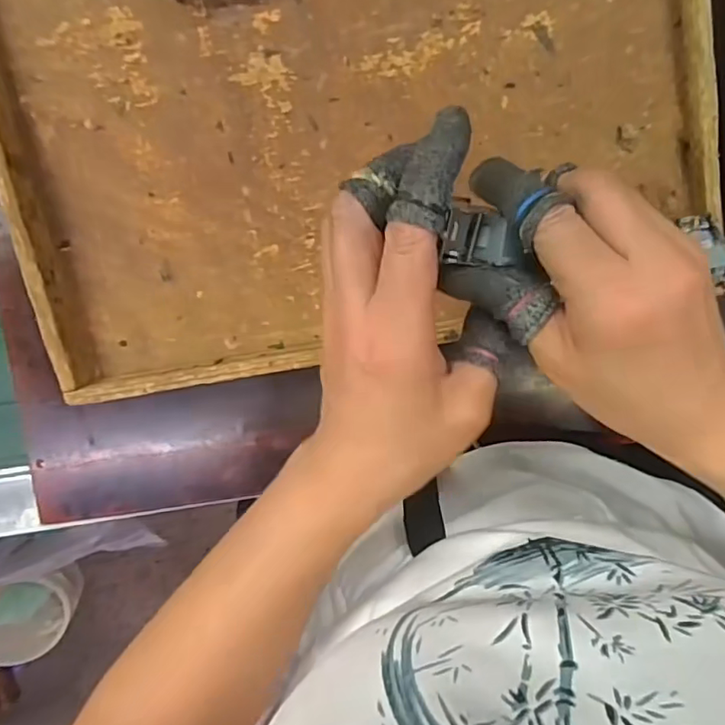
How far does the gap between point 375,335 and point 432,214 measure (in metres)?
0.051

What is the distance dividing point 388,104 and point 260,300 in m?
0.173

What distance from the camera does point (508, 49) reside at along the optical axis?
38.1 centimetres

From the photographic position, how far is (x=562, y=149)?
0.394 meters

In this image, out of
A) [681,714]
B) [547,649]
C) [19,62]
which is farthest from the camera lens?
[19,62]

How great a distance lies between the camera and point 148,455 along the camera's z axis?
0.487 m

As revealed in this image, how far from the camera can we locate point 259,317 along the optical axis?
45.0 cm

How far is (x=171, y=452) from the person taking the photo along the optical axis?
484 millimetres

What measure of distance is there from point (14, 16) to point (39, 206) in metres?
0.126

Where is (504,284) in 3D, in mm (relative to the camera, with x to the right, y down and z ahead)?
(60, -33, 230)

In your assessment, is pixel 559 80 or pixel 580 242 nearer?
pixel 580 242

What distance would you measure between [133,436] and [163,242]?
0.157 metres

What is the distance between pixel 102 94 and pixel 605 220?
14.62 inches

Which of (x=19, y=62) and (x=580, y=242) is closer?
(x=580, y=242)

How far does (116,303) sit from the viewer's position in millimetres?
459

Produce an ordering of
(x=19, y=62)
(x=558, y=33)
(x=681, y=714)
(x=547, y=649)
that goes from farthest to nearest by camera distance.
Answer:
(x=19, y=62) > (x=558, y=33) > (x=547, y=649) > (x=681, y=714)

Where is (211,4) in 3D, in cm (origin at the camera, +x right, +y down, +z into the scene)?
(-10.2, -24.7, 39.5)

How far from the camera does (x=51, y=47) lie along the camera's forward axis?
0.411 meters

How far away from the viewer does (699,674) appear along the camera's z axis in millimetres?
184

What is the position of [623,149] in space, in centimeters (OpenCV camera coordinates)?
(19.2, -15.7, 39.0)

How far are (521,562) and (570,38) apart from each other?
34.5 cm

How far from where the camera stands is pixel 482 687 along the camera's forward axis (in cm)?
19.6

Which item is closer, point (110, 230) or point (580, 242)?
point (580, 242)
